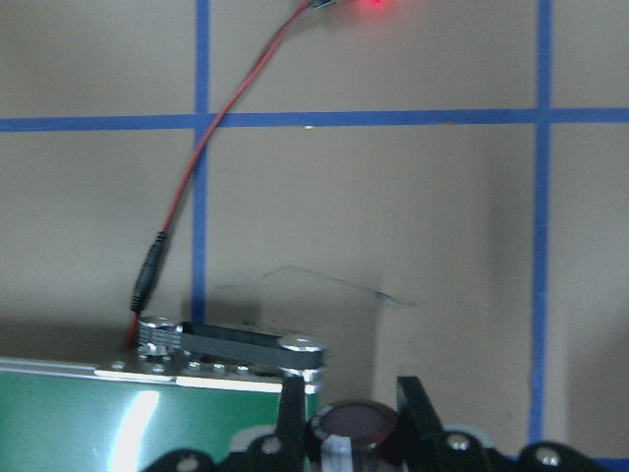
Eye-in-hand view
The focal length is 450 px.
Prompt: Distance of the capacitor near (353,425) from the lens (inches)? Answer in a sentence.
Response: The camera sees the capacitor near (353,425) at a depth of 5.4 in.

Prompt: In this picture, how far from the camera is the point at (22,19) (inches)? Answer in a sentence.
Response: The distance from the camera to the point at (22,19) is 12.7 in.

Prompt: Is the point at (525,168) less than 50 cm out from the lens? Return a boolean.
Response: true

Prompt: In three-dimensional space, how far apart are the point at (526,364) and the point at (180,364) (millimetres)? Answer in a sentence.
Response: The distance from the point at (526,364) to the point at (180,364) is 222 mm.

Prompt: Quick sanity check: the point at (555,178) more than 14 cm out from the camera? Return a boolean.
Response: true

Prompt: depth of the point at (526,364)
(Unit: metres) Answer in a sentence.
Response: The point at (526,364) lies at roughly 0.301 m from the camera.

